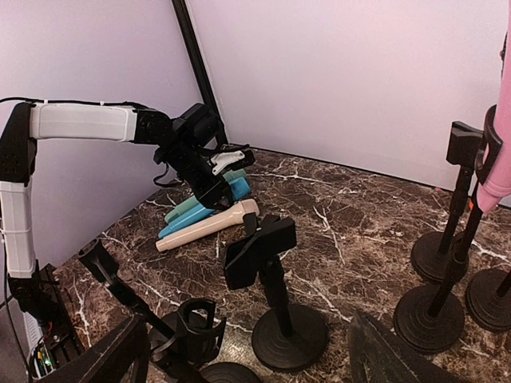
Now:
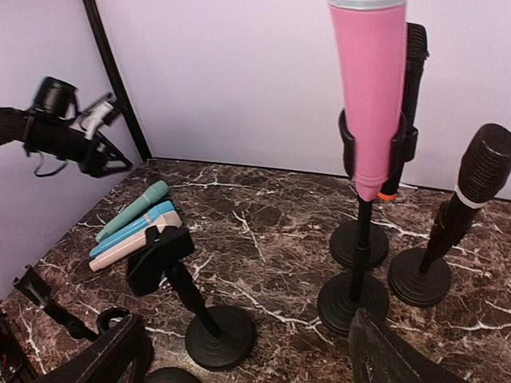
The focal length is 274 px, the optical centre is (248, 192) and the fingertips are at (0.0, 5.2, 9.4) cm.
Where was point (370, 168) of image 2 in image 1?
[505, 177]
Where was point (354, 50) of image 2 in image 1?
out of view
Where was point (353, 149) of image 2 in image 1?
[497, 154]
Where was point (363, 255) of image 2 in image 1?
[458, 269]
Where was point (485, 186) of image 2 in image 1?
out of view
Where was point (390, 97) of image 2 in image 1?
out of view
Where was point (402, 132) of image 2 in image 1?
out of view
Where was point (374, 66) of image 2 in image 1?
out of view
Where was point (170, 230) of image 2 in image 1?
[272, 220]
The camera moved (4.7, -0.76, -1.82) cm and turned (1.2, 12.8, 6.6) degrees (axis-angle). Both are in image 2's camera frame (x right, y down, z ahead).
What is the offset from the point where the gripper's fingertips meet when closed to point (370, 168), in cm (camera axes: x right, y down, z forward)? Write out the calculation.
Match in image 1: (505, 177)
Lens distortion: too large to triangulate
Depth by eye ≈ 16.7 cm
Right of the camera ≈ 8.0 cm
Down from the camera ≈ -1.5 cm
From the fingertips = (right, down, depth) − fingertips = (8.0, -1.5, 16.7) − (0.0, 5.2, 9.4) = (8.0, -6.7, 7.3) cm
Between the fingers? no
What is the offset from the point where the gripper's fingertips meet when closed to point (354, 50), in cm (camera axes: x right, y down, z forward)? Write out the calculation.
Match in image 1: out of view, so can't triangulate
Depth by eye ≈ 10.4 cm
Right of the camera ≈ 4.7 cm
Down from the camera ≈ -6.3 cm
From the fingertips = (right, down, depth) − fingertips = (4.7, -6.3, 10.4) − (0.0, 5.2, 9.4) = (4.7, -11.5, 1.0) cm
Between the fingers? no
